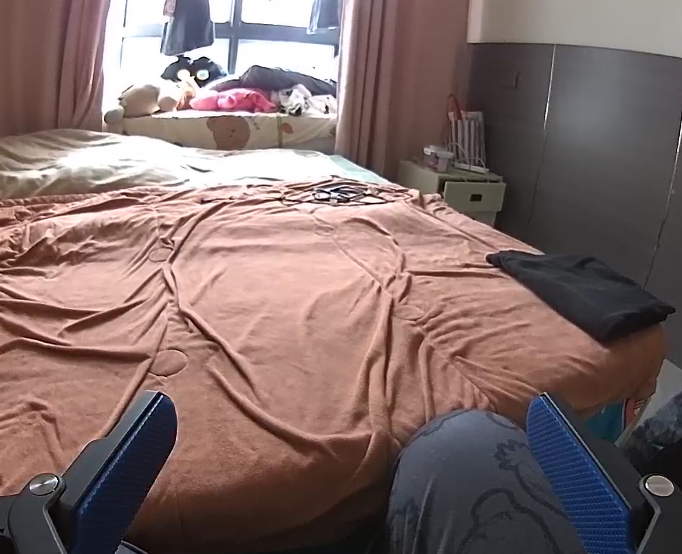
**Say how far the point at (150, 33) is from the point at (272, 157). Give it in m. Answer in a sentence.**
They're about 0.97 m apart.

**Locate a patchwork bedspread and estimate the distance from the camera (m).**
This image doesn't seem to have a patchwork bedspread in it.

**i need the depth for the rust-brown blanket at (242, 314)
Give it in m. Tell me briefly.**
Estimated at 0.61 m.

**Along the camera's optical axis, how much farther is the point at (622, 206) than the point at (184, 209)? Give it in m. Tell me briefly.**
Something like 0.46 m.

